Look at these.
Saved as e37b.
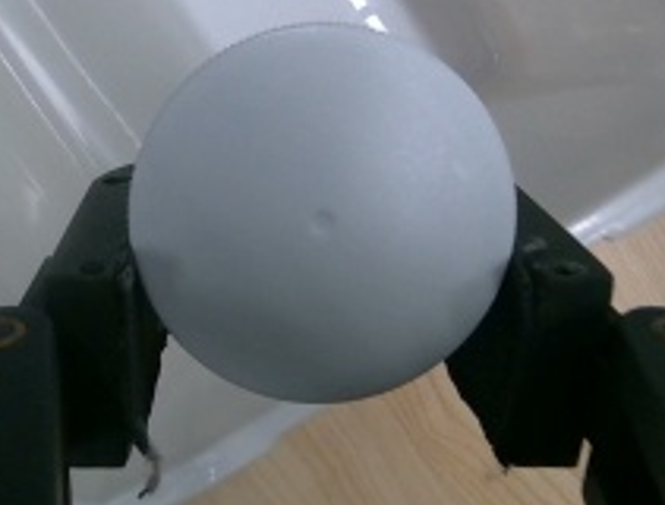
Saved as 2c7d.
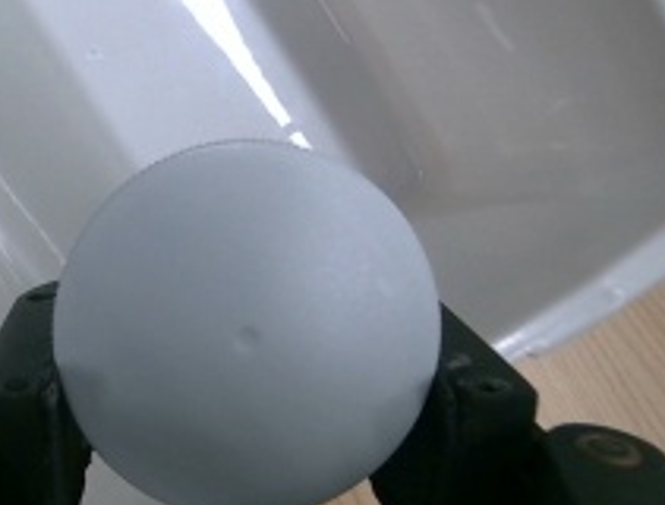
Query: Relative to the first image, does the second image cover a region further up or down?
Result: Up
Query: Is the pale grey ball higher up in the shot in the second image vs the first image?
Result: No
